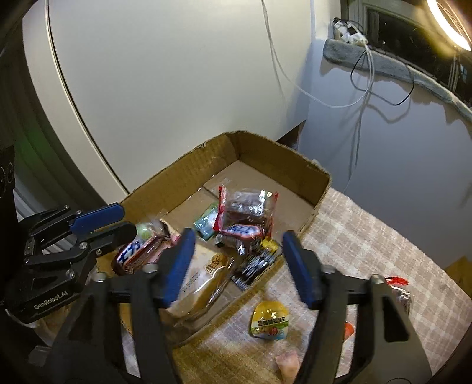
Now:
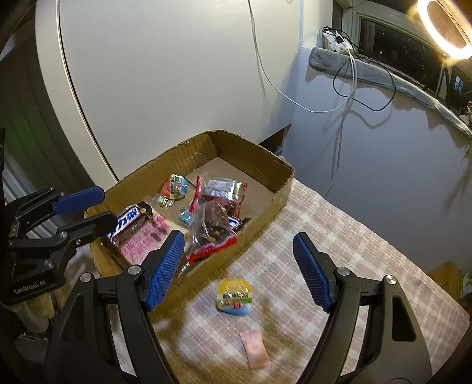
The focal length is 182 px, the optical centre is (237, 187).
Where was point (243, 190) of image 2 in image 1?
[274, 202]
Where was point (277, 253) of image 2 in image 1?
hidden
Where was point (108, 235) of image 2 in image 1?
[120, 261]
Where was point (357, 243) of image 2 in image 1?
[390, 251]
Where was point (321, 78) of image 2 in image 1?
[337, 71]
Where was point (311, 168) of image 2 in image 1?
[328, 165]
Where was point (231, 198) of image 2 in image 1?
[261, 214]
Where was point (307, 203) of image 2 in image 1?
[340, 210]
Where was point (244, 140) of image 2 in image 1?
[270, 142]
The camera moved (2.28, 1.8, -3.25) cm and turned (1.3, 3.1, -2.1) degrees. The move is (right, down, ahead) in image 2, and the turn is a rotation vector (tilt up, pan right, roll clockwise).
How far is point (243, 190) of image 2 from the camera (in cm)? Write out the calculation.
Match in image 1: (274, 202)
Lens distortion: small
Corrected for the turn = (274, 202) rotated by (-1.3, -3.1, 2.1) degrees = (263, 207)
Parallax in x = 263 - 243 = 20 px
Pixels from centre = 263 - 237 = 26 px
Depth = (focal length * move right - pixels from centre * move ahead) / parallax = (182 * 2.28 - 26 * (-3.25)) / 20 = (414.96 - (-84.5)) / 20 = 499.46 / 20 = 25.0 cm
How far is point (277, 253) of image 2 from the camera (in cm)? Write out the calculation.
Match in image 1: hidden, so can't triangulate
Depth ≈ 21.7 cm
